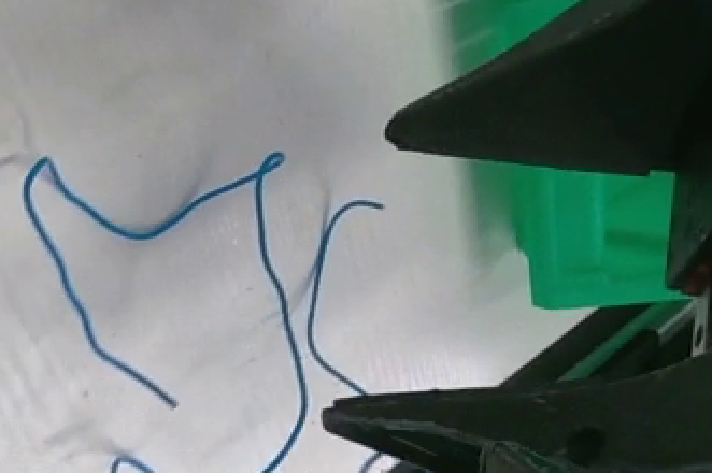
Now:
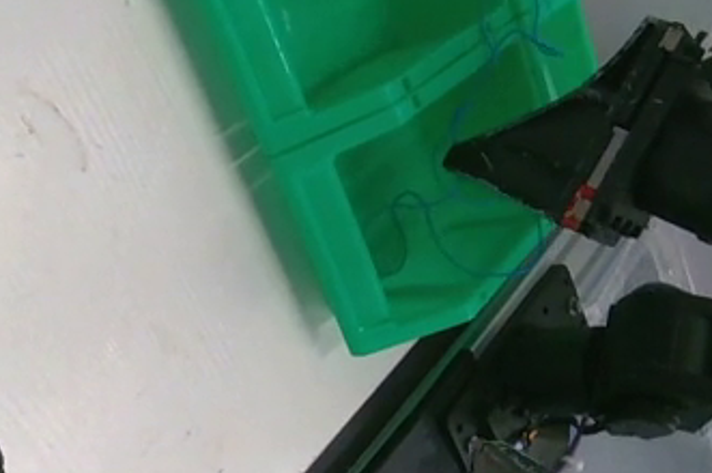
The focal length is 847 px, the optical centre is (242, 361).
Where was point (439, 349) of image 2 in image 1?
[615, 325]
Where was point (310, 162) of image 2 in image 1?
hidden
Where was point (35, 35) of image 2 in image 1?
out of view
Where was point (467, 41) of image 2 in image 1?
out of view
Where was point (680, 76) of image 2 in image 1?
moved
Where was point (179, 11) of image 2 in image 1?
out of view
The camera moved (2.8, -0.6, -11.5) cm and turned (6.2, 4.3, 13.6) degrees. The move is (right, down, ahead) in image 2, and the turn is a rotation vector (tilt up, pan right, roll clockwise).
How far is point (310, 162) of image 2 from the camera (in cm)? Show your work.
Match in image 1: hidden, so can't triangulate
Estimated depth ≈ 42.2 cm
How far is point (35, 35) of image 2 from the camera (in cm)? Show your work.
Match in image 1: out of view, so can't triangulate
Estimated depth ≈ 37.0 cm
